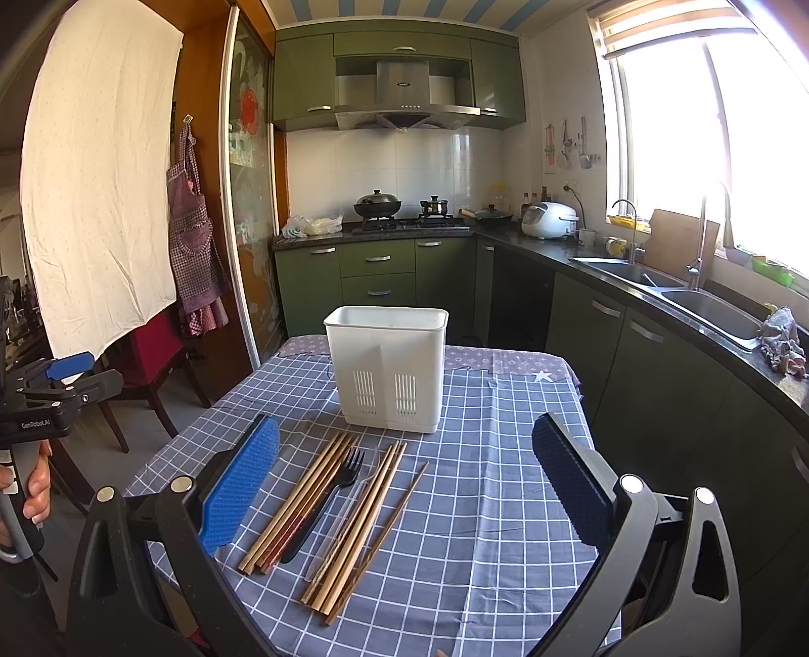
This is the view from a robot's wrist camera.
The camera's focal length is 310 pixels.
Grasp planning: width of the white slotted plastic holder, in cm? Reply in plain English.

It's about 13.5 centimetres across.

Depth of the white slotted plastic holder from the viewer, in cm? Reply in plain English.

I'd say 35.5 centimetres.

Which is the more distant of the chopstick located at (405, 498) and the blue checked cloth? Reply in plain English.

The chopstick lies farther out.

